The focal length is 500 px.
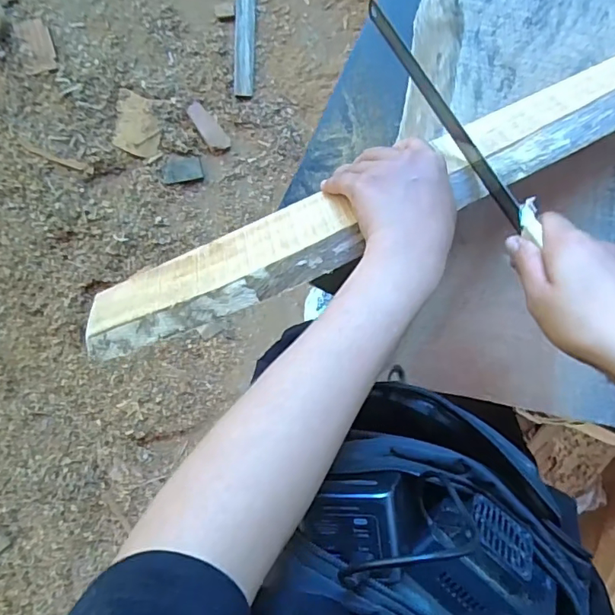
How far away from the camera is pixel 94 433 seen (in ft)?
3.95

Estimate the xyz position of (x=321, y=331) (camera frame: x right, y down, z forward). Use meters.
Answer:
(0.007, 0.012, 0.256)

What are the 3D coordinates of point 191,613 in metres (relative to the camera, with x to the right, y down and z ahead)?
(-0.038, 0.100, 0.164)

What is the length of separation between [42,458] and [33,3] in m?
1.05

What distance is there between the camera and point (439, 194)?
324 mm

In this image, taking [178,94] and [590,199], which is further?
[178,94]

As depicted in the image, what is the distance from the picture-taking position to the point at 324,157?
0.43 meters

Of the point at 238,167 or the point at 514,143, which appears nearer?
the point at 514,143

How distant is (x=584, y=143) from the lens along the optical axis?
1.138 ft

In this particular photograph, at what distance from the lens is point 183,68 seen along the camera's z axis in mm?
1109

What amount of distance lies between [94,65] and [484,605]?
123.8cm

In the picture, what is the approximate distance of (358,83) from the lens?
416 mm

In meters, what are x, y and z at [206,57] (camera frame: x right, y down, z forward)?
(-0.222, -0.551, 1.104)

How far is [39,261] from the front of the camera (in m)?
1.17

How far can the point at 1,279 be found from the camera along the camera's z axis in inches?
46.62

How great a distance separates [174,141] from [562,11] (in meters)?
0.91

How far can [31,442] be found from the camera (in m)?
1.22

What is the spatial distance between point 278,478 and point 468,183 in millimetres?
246

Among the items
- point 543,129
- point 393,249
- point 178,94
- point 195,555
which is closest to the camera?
point 195,555

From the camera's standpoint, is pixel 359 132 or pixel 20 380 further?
pixel 20 380

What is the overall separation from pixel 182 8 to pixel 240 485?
118.7cm

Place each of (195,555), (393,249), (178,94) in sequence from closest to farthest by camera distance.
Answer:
(195,555)
(393,249)
(178,94)

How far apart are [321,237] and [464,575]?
22.3cm
